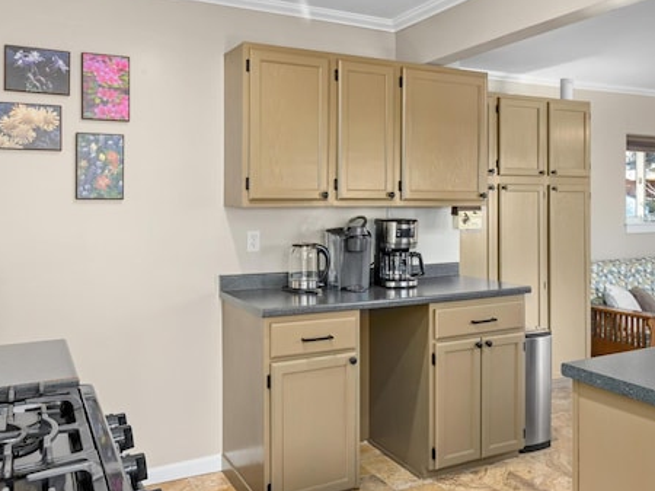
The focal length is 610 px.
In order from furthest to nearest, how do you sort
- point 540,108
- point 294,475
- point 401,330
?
point 540,108 → point 401,330 → point 294,475

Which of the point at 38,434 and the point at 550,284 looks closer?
the point at 38,434

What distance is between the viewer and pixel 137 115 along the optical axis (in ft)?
9.74

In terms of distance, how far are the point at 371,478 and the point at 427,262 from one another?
1316 millimetres

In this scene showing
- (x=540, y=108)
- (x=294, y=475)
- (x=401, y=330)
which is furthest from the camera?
(x=540, y=108)

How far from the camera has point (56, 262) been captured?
283 centimetres

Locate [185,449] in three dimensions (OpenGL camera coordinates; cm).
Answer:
(-73, -105, -315)

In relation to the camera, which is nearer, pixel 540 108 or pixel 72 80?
pixel 72 80

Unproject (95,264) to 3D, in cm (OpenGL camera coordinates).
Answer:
(-111, -9, -291)

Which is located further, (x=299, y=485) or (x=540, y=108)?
(x=540, y=108)

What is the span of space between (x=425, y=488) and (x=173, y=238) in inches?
68.8

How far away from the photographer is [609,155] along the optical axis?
5.43 m

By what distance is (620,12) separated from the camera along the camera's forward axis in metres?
3.47

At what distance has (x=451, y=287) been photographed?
10.8 ft

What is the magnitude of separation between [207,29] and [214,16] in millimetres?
84

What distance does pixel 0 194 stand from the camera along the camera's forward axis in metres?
2.71

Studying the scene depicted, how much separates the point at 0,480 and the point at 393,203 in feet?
8.48

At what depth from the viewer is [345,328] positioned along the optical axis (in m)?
2.83

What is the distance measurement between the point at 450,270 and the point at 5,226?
8.23ft

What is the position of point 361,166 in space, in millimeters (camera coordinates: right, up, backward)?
(177, 409, -3189)

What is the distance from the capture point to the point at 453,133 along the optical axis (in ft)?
11.3

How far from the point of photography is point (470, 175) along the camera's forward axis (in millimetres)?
3518

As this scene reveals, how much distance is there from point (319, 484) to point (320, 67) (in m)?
1.99
